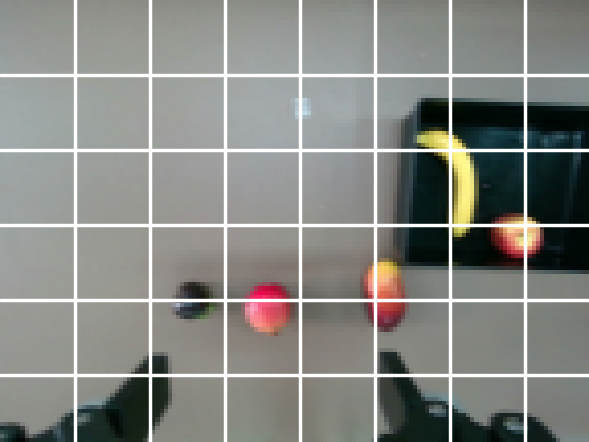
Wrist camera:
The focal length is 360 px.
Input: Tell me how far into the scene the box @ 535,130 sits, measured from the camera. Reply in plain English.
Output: The photo places the box @ 535,130 at a depth of 59.8 cm.
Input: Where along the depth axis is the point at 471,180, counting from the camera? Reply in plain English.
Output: The point at 471,180 sits 57.5 cm from the camera.
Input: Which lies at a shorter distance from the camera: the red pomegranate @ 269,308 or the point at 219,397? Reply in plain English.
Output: Comparing the red pomegranate @ 269,308 and the point at 219,397, the smaller distance from the camera belongs to the red pomegranate @ 269,308.
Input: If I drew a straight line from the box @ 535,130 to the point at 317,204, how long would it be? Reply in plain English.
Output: The segment joining the box @ 535,130 and the point at 317,204 has a length of 38.8 cm.
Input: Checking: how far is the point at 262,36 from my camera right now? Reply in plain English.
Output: The camera depth at the point at 262,36 is 57.4 cm.
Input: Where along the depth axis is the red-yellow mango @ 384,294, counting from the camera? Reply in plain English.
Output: From where the picture was taken, the red-yellow mango @ 384,294 is about 58.6 cm away.
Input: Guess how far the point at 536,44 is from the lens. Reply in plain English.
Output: The distance between the lens and the point at 536,44 is 57.8 cm.
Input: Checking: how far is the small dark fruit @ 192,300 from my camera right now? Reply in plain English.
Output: In this image, the depth of the small dark fruit @ 192,300 is roughly 59.0 cm.
